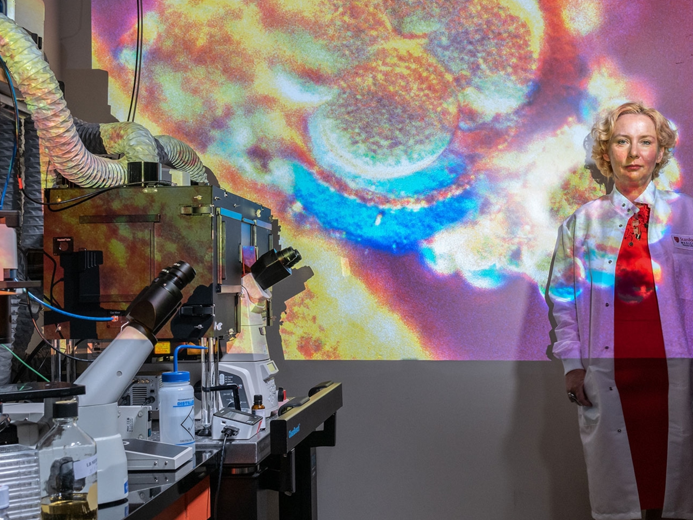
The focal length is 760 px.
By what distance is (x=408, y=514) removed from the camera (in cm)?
278

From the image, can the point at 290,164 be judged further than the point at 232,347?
Yes

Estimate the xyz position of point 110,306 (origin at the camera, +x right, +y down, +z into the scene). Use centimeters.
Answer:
(-59, 12, 195)

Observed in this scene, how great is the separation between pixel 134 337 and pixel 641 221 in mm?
1911

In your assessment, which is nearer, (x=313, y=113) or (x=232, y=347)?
(x=232, y=347)

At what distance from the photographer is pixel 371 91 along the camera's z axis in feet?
9.25

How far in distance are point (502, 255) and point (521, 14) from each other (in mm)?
901

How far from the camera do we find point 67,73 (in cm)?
294

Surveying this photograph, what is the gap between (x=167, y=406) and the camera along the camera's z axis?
1.63m

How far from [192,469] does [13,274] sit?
499 mm

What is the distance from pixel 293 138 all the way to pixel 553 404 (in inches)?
54.0

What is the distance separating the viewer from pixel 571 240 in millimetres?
2691

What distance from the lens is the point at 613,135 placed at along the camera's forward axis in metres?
2.71

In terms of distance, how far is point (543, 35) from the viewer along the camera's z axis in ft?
9.12

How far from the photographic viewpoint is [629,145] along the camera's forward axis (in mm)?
2698

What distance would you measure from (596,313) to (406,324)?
0.68 metres

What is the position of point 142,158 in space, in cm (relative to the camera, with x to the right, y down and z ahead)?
(-59, -29, 223)

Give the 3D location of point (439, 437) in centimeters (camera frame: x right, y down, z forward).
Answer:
(34, 65, 277)

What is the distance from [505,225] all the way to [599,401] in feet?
2.31

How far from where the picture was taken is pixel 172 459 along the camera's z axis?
1489mm
